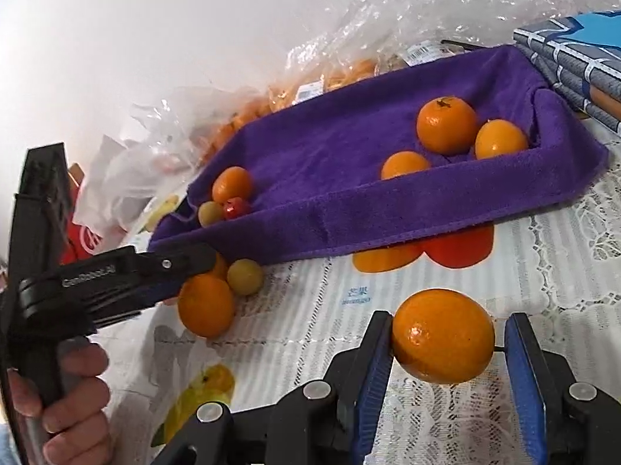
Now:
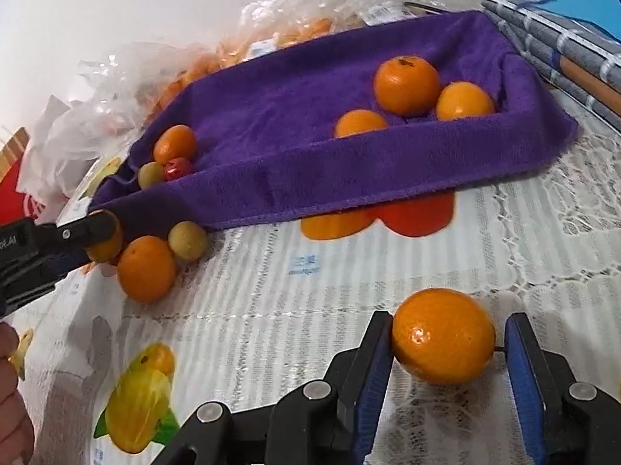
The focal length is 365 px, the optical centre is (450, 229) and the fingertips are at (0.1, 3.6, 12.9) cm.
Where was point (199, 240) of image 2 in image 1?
[257, 273]
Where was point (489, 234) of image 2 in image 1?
[525, 263]
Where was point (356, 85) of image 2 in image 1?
[401, 125]
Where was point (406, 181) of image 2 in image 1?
[448, 216]
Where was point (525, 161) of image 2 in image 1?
[557, 192]
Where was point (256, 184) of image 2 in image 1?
[310, 222]
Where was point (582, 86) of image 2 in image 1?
[612, 113]
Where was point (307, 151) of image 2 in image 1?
[357, 192]
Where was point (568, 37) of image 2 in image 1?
[594, 66]
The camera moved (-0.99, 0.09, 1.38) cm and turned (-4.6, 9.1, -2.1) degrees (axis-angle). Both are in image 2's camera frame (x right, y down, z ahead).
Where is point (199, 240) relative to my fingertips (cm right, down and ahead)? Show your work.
Match in image 1: (257, 273)
Lens distortion: too large to triangulate
Depth by eye ≈ 17.0 cm
Right of the camera ≈ -14.1 cm
Down from the camera ≈ 0.6 cm
From the fingertips = (right, down, depth) - fingertips = (-14.1, 0.6, 17.0) - (0.1, 3.6, 12.9) = (-14.2, -3.0, 4.1) cm
Between the fingers? no
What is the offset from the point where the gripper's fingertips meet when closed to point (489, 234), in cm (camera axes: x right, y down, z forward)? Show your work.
Match in image 1: (525, 263)
Lens distortion: small
Without the rotation = (525, 263) rotated by (4.6, -9.1, 2.1) degrees = (465, 235)
Parallax in x = 465 - 489 = -24 px
Pixels from centre = 465 - 450 = 15 px
Depth = (focal length · move right - pixels from centre · move ahead) / parallax = (365 · (-0.99) - 15 · 1.38) / (-24) = (-361.35 - 20.7) / (-24) = -382.05 / (-24) = 15.9 cm
Right of the camera = (x - centre x) · depth / focal length = (489 - 450) · 15.9 / 365 = 1.7 cm
Down from the camera = (y - centre y) · depth / focal length = (234 - 229) · 15.9 / 365 = 0.2 cm
From the fingertips = (right, down, depth) - fingertips = (1.7, 0.2, 15.9) - (0.1, 3.6, 12.9) = (1.6, -3.4, 3.0) cm
Between the fingers? no
